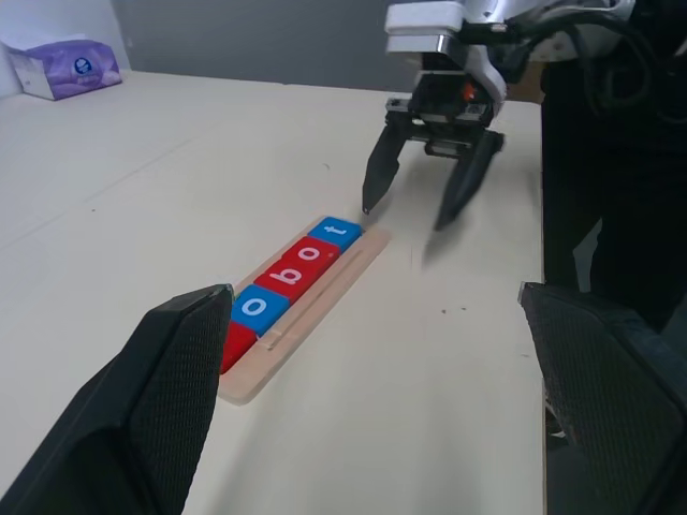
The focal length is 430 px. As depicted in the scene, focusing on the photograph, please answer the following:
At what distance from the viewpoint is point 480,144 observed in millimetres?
289

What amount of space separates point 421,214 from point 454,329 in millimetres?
130

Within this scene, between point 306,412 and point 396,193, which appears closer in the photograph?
point 306,412

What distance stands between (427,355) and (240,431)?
106 millimetres

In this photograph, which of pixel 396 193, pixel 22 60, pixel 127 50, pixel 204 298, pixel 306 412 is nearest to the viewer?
pixel 204 298

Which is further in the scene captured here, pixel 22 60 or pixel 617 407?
pixel 22 60

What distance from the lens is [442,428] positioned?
20.2 centimetres

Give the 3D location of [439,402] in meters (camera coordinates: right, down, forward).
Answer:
(0.048, 0.072, 0.213)

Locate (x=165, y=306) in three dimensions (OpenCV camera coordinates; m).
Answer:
(-0.034, 0.009, 0.081)

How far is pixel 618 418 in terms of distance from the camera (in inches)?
2.69

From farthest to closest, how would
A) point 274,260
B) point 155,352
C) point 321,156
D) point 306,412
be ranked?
point 321,156 → point 274,260 → point 306,412 → point 155,352

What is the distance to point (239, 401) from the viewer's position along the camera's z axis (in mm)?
213

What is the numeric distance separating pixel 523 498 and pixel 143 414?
0.569 ft

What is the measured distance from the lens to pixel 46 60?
24.17 inches

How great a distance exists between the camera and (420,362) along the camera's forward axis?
0.766 ft

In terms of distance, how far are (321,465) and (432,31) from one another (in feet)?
0.77

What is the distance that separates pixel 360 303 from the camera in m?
0.27

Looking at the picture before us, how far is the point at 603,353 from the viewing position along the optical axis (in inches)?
2.84

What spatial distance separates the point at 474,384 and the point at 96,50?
2.454 feet

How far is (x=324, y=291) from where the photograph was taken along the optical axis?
0.910 ft

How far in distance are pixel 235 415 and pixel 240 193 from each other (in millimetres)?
232

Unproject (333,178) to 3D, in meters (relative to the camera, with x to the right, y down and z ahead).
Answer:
(-0.010, -0.078, 0.407)

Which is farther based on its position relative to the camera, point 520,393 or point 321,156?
point 321,156
